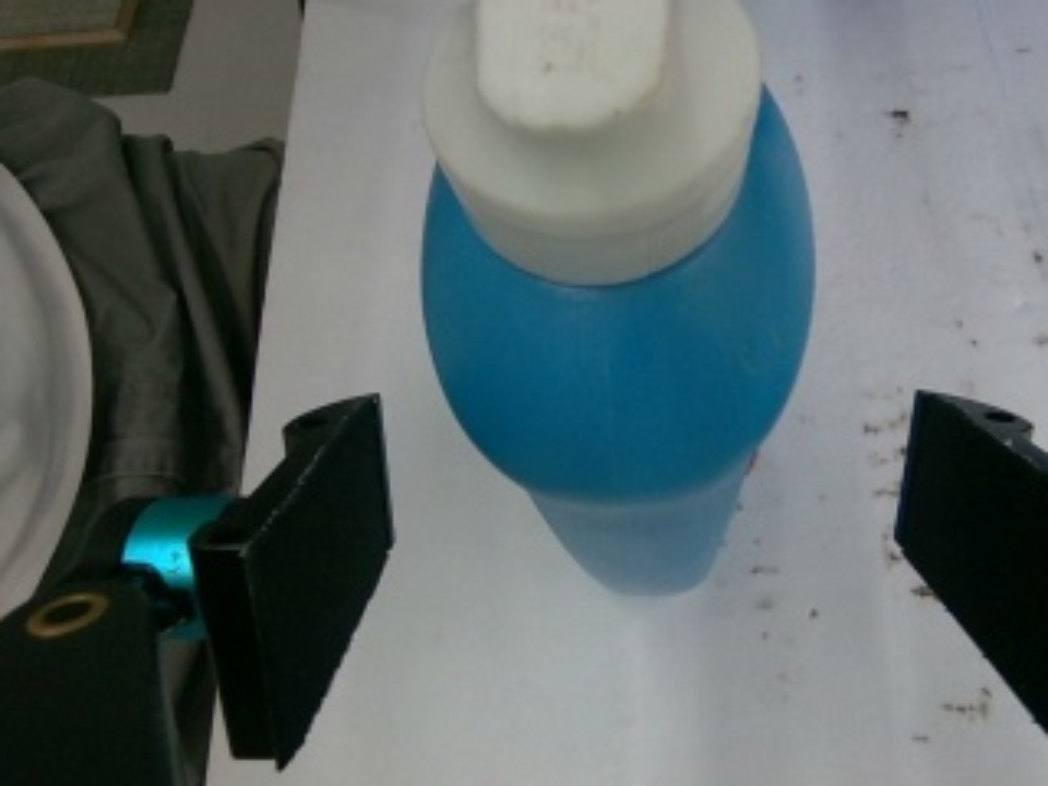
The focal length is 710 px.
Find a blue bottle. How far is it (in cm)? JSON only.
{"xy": [614, 381], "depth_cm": 8.0}
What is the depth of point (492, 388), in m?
0.085
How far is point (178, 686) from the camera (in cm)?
27.1
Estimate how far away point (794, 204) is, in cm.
8.8
